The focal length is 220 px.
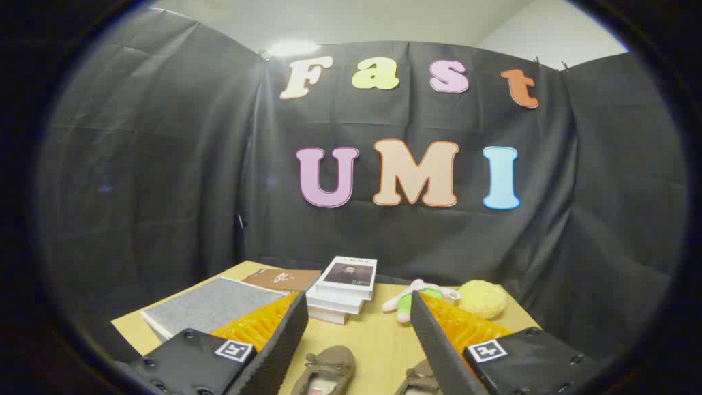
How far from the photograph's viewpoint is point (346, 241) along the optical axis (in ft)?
3.374

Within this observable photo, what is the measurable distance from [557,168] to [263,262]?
1.623 m

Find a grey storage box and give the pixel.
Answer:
[210,305]

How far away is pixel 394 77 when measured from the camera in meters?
0.952

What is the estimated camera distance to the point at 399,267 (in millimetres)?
962

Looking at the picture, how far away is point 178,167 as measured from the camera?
0.747m

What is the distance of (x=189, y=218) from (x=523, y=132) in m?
1.600

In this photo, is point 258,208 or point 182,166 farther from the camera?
point 258,208

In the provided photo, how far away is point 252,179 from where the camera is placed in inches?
42.41

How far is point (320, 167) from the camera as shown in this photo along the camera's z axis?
1048 millimetres

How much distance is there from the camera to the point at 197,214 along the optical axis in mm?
848

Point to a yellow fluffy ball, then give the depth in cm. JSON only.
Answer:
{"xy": [482, 299], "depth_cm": 49.5}

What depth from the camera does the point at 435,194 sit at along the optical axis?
919 millimetres

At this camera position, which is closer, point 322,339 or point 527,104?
point 322,339

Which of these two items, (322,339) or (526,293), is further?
(526,293)

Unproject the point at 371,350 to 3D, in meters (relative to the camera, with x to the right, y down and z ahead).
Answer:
(0.039, 0.409, 0.406)

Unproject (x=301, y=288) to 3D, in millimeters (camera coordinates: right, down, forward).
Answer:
(-151, 307, 600)

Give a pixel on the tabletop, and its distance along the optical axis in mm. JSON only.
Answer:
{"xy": [376, 350], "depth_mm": 403}

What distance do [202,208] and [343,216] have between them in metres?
0.682

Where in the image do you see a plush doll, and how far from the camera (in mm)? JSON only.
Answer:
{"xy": [405, 305], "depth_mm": 535}

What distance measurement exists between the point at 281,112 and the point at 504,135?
1.130 metres

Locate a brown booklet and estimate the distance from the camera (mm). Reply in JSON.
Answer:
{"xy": [283, 279], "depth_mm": 702}
